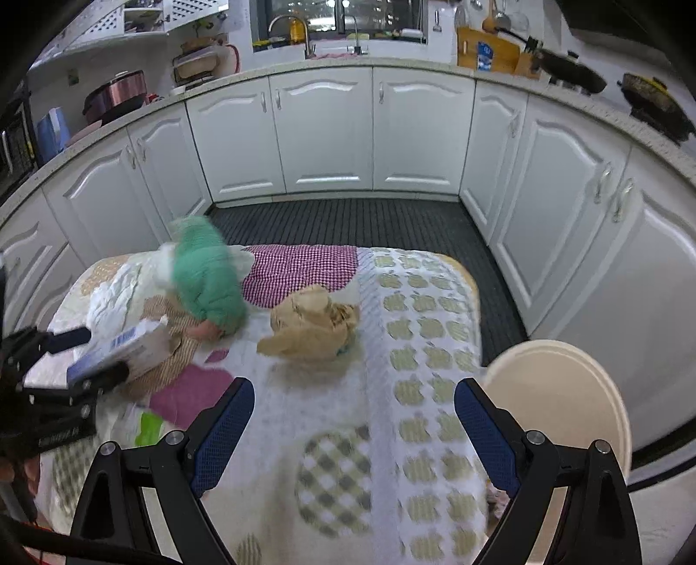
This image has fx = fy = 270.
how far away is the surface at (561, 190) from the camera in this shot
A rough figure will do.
49 cm.
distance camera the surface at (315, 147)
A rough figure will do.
111 cm.
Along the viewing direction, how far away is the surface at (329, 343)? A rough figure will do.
17 cm.
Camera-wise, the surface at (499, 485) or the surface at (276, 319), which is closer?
The surface at (499, 485).
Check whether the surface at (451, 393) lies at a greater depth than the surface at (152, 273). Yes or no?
No.
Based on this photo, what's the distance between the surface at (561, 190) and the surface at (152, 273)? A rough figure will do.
87 cm.
